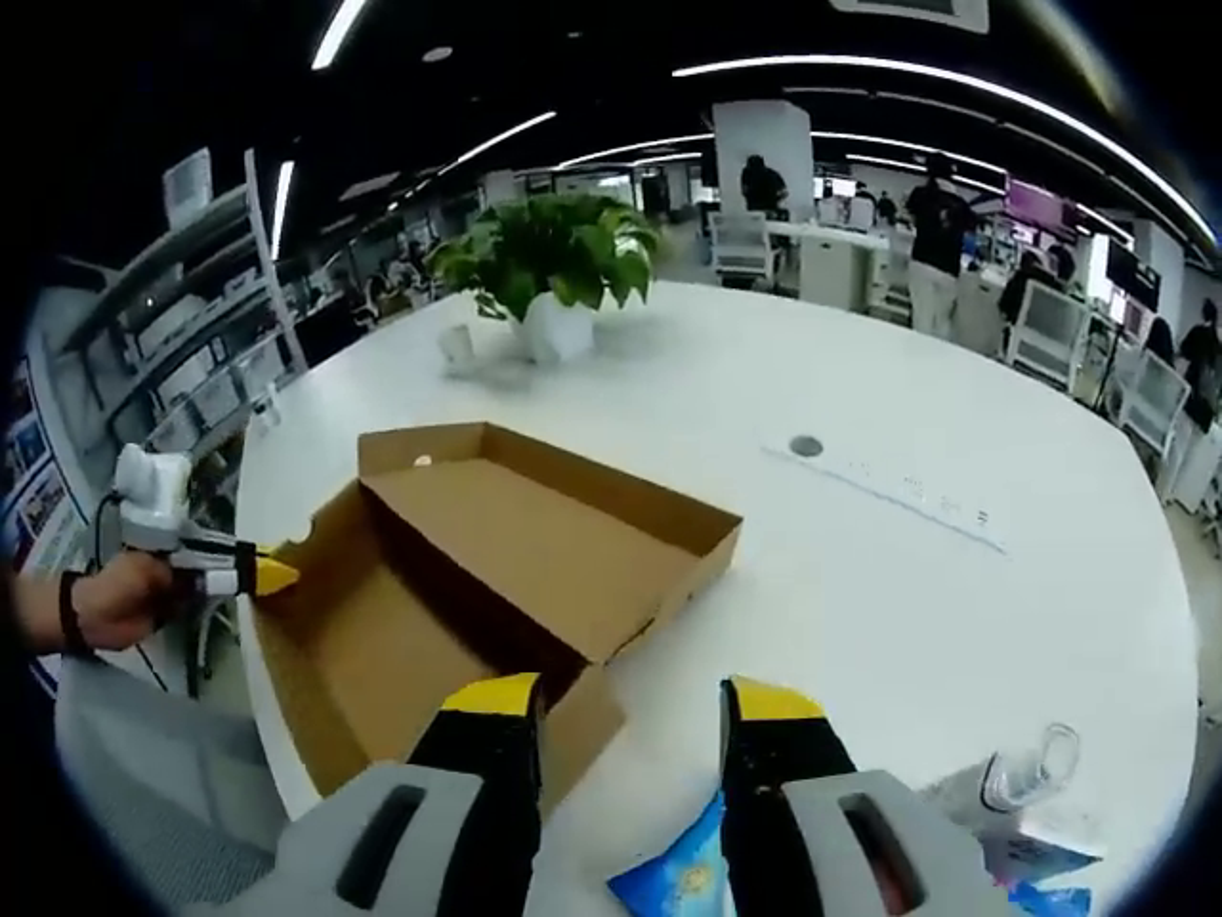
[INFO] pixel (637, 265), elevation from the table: 15.3 cm
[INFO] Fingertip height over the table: 12.8 cm
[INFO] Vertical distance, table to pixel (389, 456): 8.6 cm
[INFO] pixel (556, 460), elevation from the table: 4.1 cm
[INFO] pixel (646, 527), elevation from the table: 1.6 cm
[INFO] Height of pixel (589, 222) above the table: 23.0 cm
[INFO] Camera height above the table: 25.4 cm
